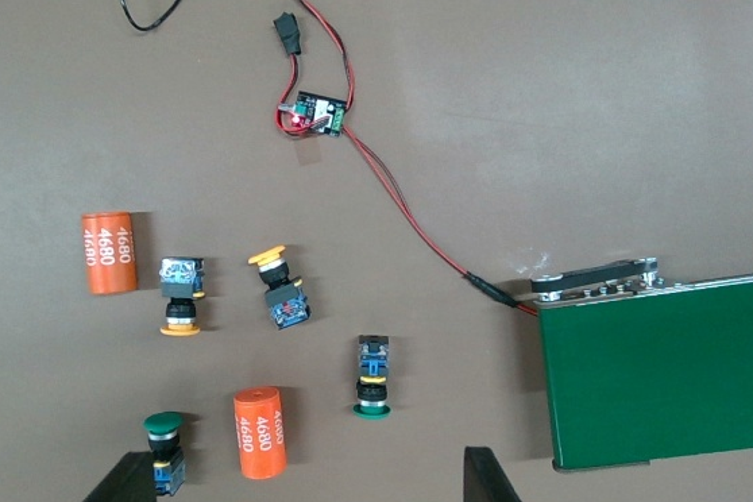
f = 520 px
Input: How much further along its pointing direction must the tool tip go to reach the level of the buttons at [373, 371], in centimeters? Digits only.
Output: 33.6
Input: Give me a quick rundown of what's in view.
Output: Several push-button switches and cylinders marked 4680 are lying or standing on a plain grey-brown surface. A small circuit board with red and black wires sits near the top, with a wire running to a big flat-sided item on the right. Two dark gripper fingers show at the bottom edge.
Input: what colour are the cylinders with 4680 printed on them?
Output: Orange with white lettering
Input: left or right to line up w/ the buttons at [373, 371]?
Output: right
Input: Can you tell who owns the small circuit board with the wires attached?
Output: No, the photo doesn't show who owns it.
